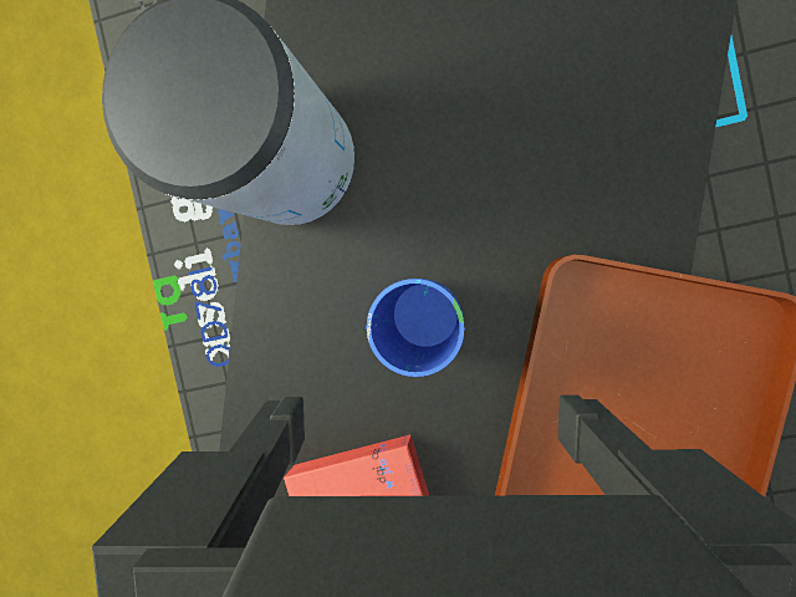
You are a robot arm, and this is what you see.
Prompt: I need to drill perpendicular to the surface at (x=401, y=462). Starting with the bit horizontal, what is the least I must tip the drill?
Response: About 90°.

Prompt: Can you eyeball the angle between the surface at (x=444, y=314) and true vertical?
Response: About 90°.

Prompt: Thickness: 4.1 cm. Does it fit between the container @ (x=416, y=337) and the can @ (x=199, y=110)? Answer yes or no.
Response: Yes.

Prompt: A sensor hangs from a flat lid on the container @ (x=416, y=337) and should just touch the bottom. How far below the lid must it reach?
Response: About 6.4 cm.

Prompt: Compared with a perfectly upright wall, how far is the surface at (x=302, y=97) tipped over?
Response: About 0°.

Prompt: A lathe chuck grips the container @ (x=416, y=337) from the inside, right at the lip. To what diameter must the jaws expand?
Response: About 3.8 cm.

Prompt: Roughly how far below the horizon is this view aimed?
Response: About 82°.

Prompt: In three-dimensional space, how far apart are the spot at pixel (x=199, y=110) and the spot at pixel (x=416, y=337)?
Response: About 15.6 cm.

